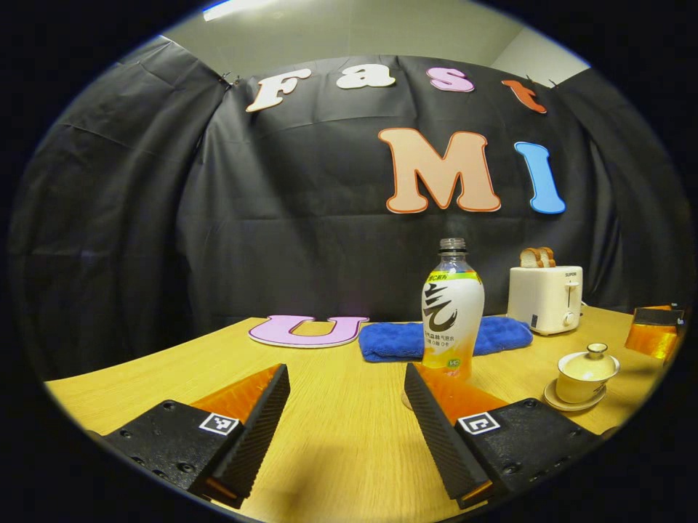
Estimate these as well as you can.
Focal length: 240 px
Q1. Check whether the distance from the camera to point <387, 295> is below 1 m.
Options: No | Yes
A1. Yes

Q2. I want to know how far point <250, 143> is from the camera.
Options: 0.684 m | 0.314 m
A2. 0.684 m

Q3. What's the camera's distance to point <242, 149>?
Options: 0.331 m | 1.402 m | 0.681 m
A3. 0.681 m

